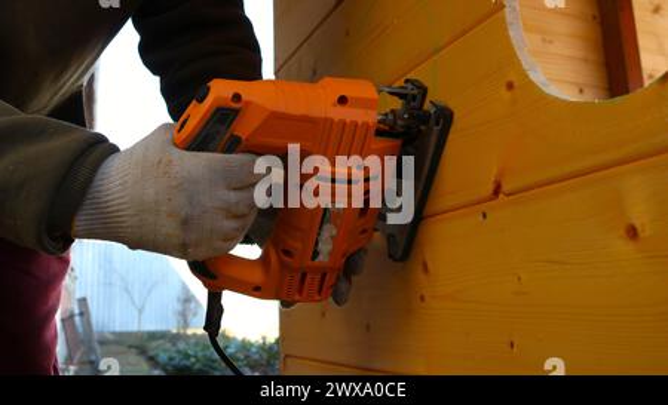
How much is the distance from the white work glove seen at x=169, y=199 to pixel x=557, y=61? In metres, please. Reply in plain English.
The distance from the white work glove seen at x=169, y=199 to pixel x=557, y=61 is 0.350 meters.
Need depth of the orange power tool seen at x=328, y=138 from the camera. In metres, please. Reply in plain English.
In this image, the depth of the orange power tool seen at x=328, y=138 is roughly 0.763 meters.
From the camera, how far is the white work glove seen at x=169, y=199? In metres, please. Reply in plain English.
The picture puts the white work glove seen at x=169, y=199 at a depth of 0.739 meters.
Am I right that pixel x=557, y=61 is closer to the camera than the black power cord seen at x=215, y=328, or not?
yes
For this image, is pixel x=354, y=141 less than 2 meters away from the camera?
yes
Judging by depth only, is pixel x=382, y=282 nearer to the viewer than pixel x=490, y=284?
no
